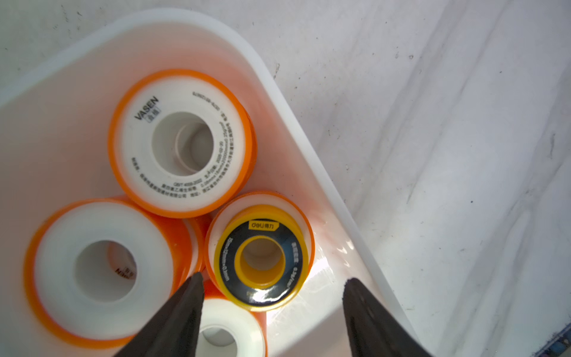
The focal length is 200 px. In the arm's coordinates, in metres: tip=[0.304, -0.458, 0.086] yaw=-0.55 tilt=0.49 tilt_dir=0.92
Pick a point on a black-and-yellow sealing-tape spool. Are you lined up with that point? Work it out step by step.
Black-and-yellow sealing-tape spool: at (254, 231)
Where the gripper would land: (279, 268)
Offset right in the picture ≈ -0.014 m
Offset up in the picture ≈ 0.021 m
Picture right, in the arm's axes = (cos(yaw), sin(yaw)) = (cos(-0.55), sin(-0.55)) = (0.853, -0.523)
Picture up, in the arm's axes = (-sin(yaw), cos(yaw)) = (0.523, 0.853)
Move = offset right · picture right + offset up · picture up = -0.014 · (0.853, -0.523) + 0.021 · (0.523, 0.853) = (-0.001, 0.025) m
Goal = tip + move = (0.304, -0.458) + (-0.001, 0.025) = (0.303, -0.433) m
Distance to move = √((-0.001)² + 0.025²) = 0.025 m
Lined up (within 0.02 m)? 0.025 ≥ 0.02, so no
